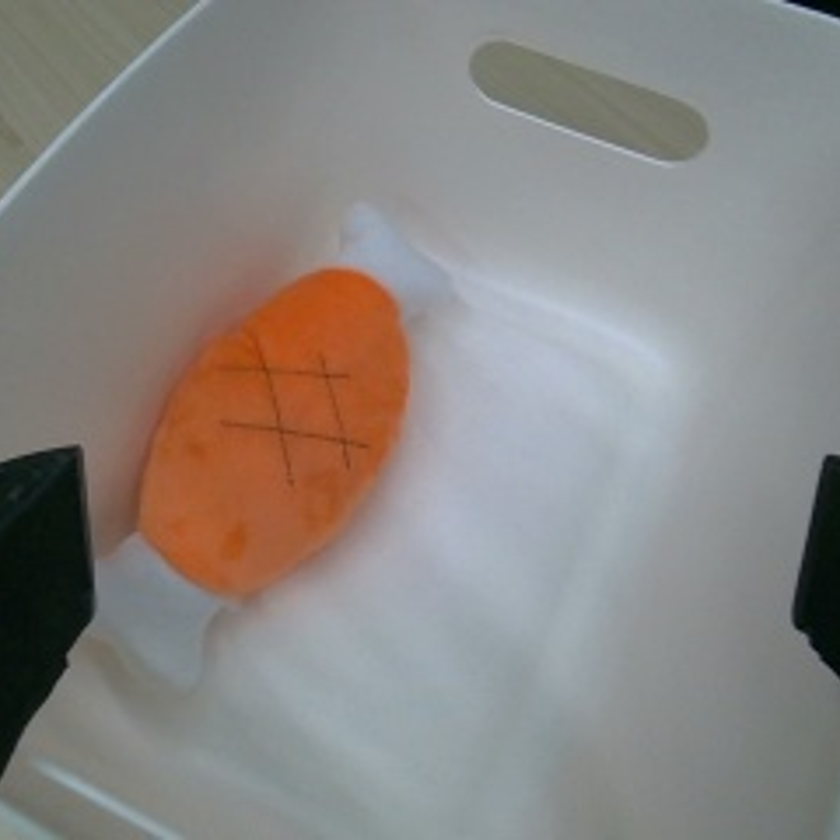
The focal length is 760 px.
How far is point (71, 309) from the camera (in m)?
0.20
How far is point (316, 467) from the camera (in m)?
0.25
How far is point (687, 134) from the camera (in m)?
0.39
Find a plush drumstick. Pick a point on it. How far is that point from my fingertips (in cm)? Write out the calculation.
Where the fingertips would meet: at (426, 464), depth ≈ 11.2 cm
Plush drumstick: at (278, 428), depth ≈ 25.0 cm
Forward = object depth − fingertip depth = 25.0 − 11.2 = 13.8 cm
Right of the fingertips ≈ -3.8 cm
Down from the fingertips ≈ -0.3 cm
Total distance = √(forward² + right² + down²) = √(13.8² + (-3.8)² + (-0.3)²) = 14.3 cm
